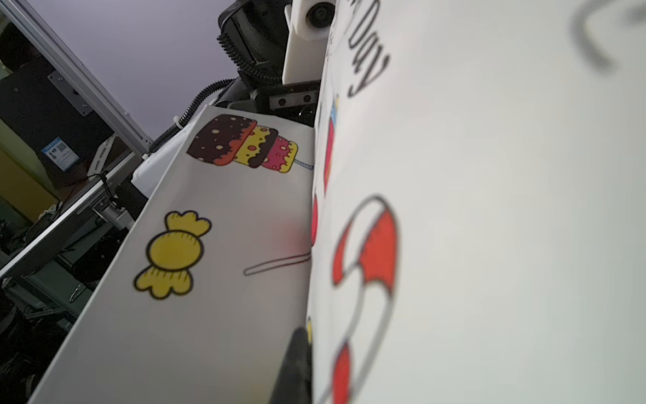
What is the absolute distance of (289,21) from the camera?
21.8 cm

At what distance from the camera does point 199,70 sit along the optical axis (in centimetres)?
73.2

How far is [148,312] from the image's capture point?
0.106 m

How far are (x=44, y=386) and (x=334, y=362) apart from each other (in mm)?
67

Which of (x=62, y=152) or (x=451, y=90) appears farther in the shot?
(x=62, y=152)

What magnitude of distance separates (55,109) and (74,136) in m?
0.070

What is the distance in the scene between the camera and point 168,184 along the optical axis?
0.137m

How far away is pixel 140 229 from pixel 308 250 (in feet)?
0.184

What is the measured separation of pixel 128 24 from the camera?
672 mm

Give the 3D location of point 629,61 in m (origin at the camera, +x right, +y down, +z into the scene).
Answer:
(0.034, -0.015, 0.040)

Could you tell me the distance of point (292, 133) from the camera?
0.576 feet

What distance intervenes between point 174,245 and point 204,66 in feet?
2.282

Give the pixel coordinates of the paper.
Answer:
[576, 220]

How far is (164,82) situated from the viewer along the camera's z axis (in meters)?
0.742

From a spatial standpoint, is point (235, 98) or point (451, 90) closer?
point (451, 90)

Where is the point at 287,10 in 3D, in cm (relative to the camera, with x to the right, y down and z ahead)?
(-2.3, -11.5, 22.1)

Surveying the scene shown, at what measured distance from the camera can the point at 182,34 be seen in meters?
0.688

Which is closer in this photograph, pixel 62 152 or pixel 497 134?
pixel 497 134
